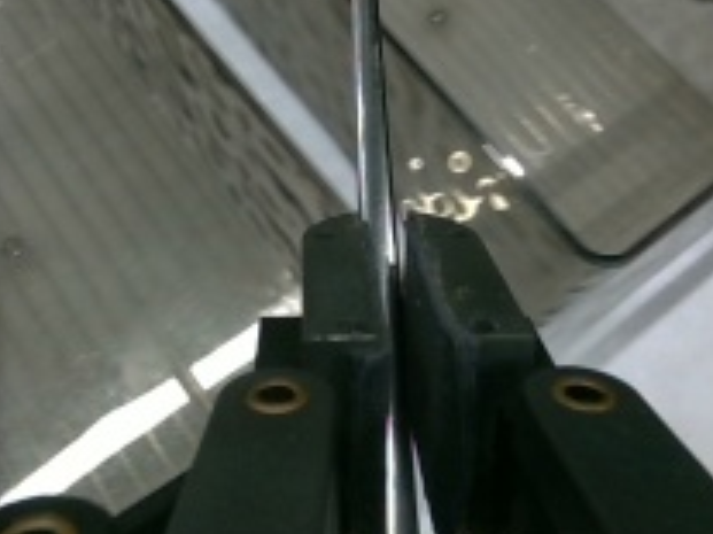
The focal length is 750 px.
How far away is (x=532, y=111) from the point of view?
309 mm

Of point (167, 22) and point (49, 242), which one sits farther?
point (49, 242)

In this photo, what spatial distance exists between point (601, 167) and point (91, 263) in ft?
0.66

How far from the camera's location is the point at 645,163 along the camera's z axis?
307 mm

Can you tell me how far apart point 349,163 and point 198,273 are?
70mm

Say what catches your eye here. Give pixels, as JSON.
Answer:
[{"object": "chopstick", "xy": [363, 70]}]

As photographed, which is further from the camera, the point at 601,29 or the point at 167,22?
the point at 601,29

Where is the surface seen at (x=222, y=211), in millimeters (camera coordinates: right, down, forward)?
(-49, -20, 271)

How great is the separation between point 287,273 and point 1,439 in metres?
0.11

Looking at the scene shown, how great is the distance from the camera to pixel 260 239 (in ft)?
0.88

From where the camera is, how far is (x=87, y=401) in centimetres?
23.9

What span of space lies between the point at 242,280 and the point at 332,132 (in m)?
0.07

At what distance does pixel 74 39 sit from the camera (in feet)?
0.96

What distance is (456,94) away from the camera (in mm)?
307

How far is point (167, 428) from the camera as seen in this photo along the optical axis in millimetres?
240

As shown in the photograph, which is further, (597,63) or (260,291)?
(597,63)

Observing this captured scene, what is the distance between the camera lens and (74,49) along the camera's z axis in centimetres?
29.0

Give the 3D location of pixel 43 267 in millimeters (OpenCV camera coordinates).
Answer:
(-109, 0, 254)
